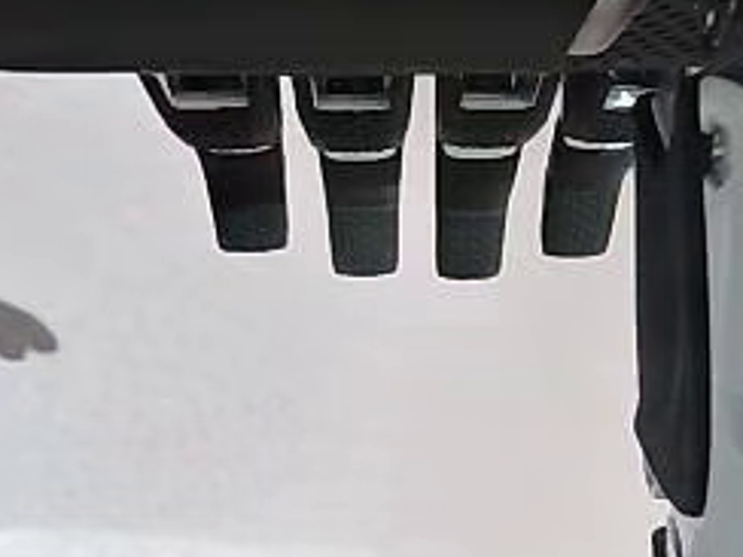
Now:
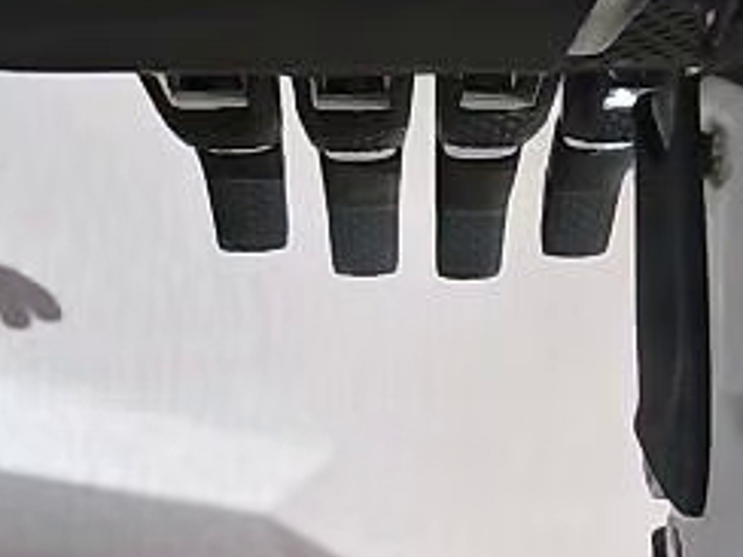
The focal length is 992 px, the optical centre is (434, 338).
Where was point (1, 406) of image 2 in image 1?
[43, 555]
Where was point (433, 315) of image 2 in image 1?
[452, 397]
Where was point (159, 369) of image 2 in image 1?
[189, 494]
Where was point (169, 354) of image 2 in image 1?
[197, 477]
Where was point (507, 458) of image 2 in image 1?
[538, 531]
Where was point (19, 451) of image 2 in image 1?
out of view
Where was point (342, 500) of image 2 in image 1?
out of view
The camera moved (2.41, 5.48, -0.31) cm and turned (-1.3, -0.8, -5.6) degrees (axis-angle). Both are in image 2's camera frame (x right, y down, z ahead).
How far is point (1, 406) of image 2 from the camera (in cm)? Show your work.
Same point in image 1: (43, 555)
Lens distortion: small
With the camera's turn undone = (43, 555) rotated by (1.3, 0.8, 5.6) degrees = (43, 492)
Shift in y = 492 − 406 = 86 px
Pixels from centre = 492 − 338 = 154 px
Depth = (focal length × move down − pixels from centre × move ahead) ÷ shift = (992 × 5.48 − 154 × (-0.31)) ÷ 86 = (5436.16 − (-47.74)) ÷ 86 = 5483.9 ÷ 86 = 63.8 cm
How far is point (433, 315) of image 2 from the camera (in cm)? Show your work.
Same point in image 1: (452, 397)
Lens distortion: small
With the camera's turn undone = (452, 397) rotated by (1.3, 0.8, 5.6) degrees = (461, 377)
Shift in y = 377 − 315 = 62 px
Pixels from centre = 377 − 338 = 39 px
Depth = (focal length × move down − pixels from centre × move ahead) ÷ shift = (992 × 5.48 − 39 × (-0.31)) ÷ 62 = (5436.16 − (-12.09)) ÷ 62 = 5448.25 ÷ 62 = 87.9 cm
